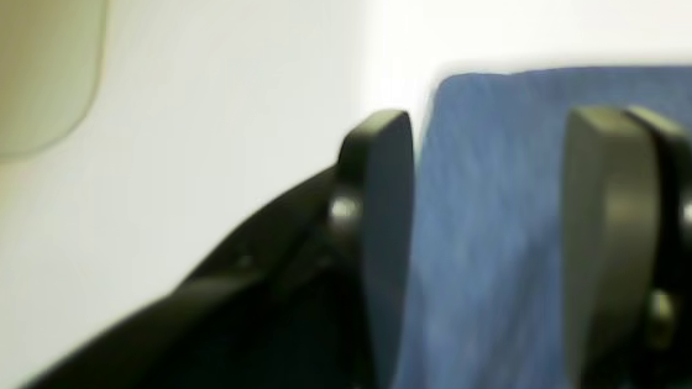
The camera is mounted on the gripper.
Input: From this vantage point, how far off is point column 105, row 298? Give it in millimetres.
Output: 258 mm.
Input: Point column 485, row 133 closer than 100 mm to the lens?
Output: Nope.
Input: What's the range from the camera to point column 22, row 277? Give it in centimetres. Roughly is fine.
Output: 26 cm.
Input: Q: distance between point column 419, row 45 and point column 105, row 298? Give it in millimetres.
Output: 145 mm.
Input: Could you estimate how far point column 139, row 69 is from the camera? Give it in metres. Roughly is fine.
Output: 0.28 m.
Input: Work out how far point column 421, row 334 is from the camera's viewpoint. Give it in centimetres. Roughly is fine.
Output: 24 cm.
